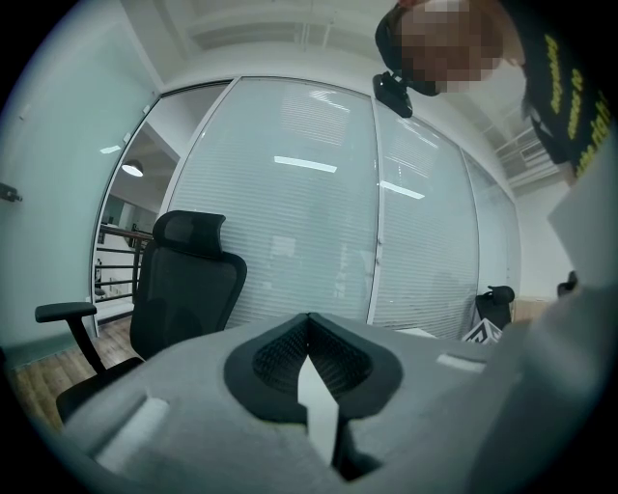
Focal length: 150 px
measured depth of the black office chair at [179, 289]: 41.9 centimeters
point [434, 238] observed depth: 74.1 centimeters
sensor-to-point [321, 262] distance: 64.9 centimeters
